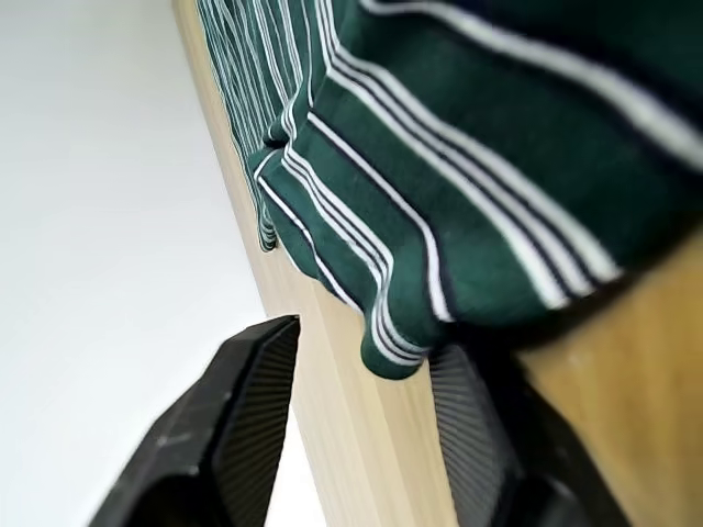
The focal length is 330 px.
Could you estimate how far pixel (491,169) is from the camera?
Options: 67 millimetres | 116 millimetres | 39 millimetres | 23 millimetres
67 millimetres
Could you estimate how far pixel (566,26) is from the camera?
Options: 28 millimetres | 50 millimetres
50 millimetres
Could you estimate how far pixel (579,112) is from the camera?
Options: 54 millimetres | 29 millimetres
54 millimetres
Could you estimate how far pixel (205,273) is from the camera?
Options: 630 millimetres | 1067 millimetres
630 millimetres
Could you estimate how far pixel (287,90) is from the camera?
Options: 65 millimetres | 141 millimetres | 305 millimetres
141 millimetres
